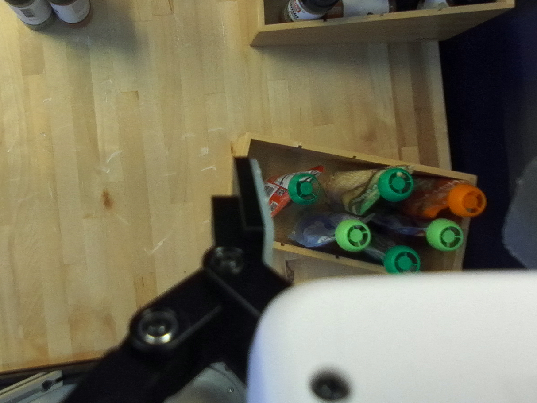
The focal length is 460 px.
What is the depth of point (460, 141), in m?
0.764
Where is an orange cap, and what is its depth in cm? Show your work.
Position in the image: (466, 198)
Opposite edges: (466, 184), (466, 216)
Apparent span = 216 − 184 = 32 px
Actual span ≈ 3.2 cm
Distance from the camera = focal length × actual span / apparent span = 460 × 3.2 / 32 = 46.0 cm
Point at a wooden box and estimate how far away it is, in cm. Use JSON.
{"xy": [419, 20], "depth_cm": 53.3}
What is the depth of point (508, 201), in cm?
72.8
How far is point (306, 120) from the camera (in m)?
0.614
